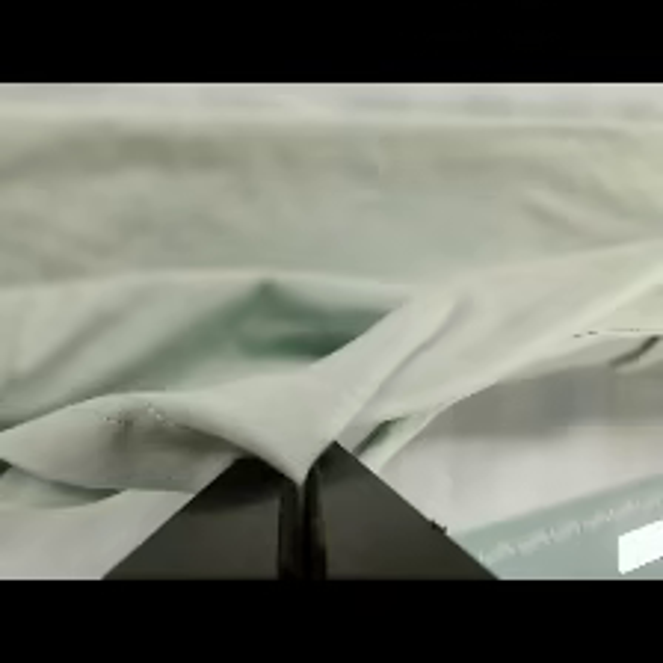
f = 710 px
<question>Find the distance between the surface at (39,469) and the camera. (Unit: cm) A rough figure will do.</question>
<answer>25</answer>
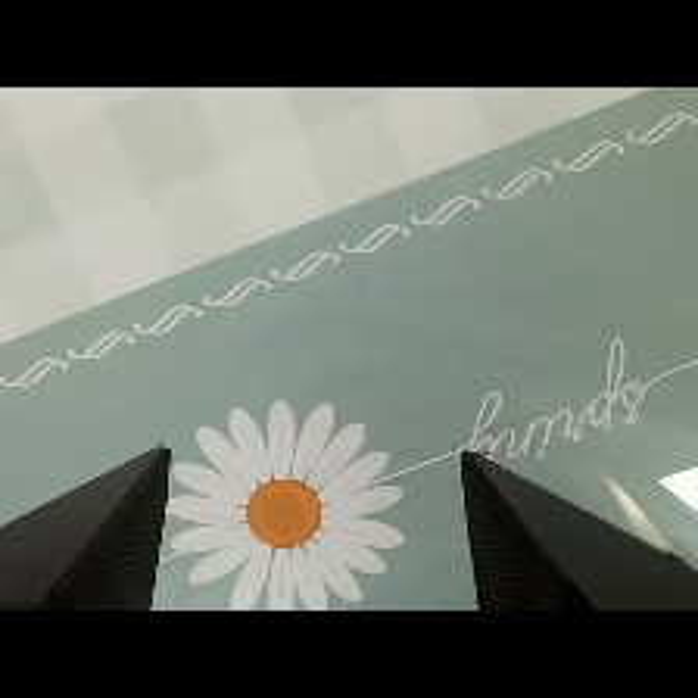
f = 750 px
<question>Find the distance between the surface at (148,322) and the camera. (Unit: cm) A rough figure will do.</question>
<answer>36</answer>
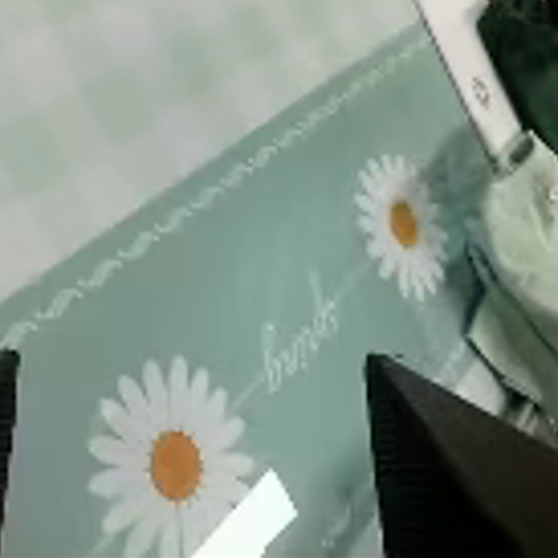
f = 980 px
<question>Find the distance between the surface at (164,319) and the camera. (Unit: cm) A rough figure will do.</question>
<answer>55</answer>
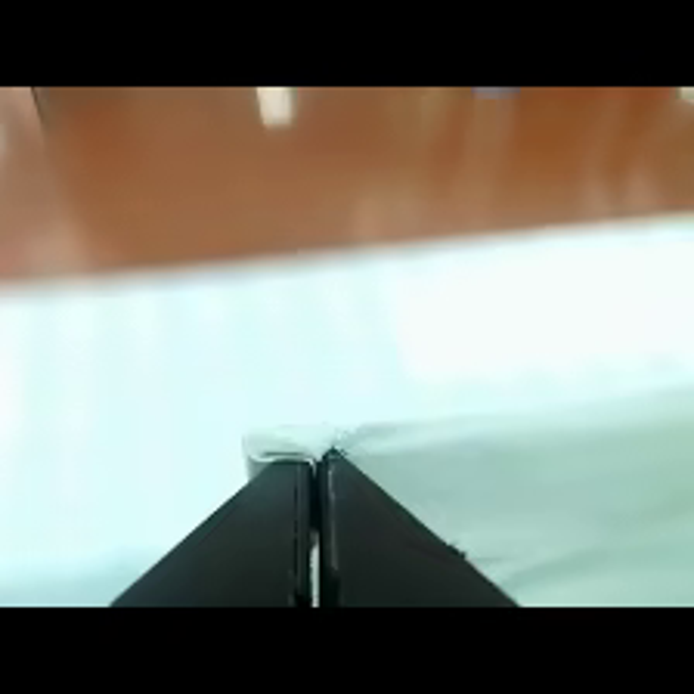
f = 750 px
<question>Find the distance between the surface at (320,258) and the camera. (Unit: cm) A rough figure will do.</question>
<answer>91</answer>
